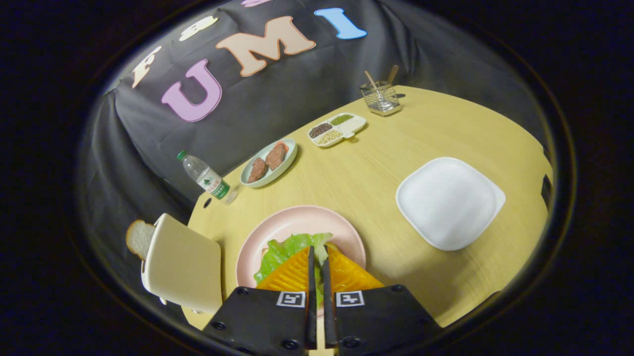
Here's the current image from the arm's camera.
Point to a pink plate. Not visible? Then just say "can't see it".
(297, 222)
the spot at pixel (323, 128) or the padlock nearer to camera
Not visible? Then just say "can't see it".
can't see it
